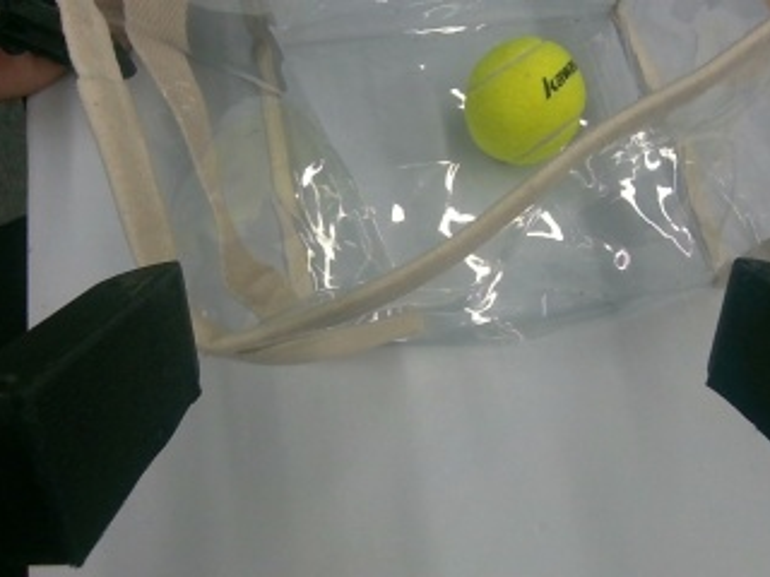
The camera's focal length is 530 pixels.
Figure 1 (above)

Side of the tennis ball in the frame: right.
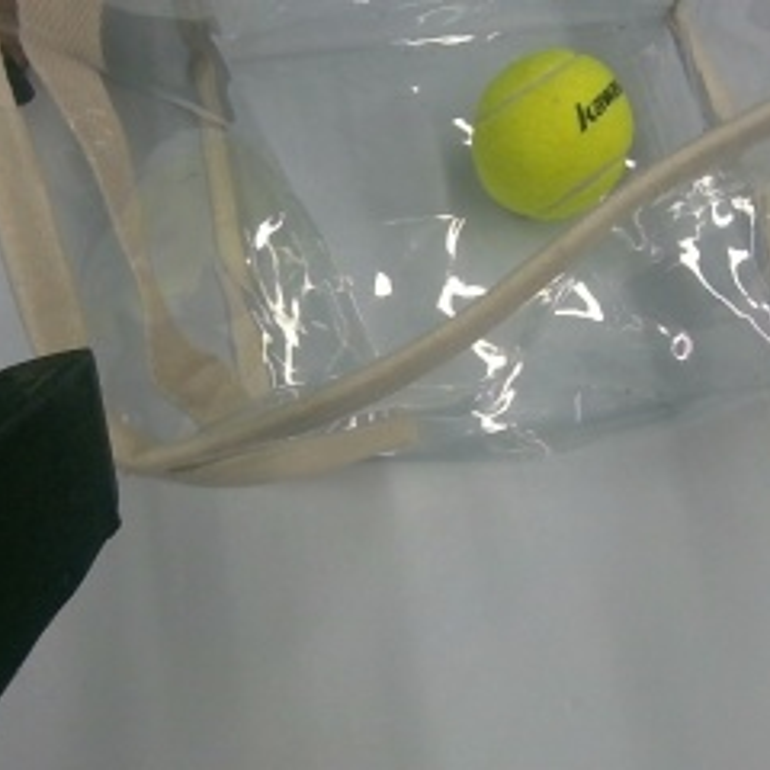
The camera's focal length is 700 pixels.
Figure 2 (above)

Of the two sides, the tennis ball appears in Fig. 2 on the right.
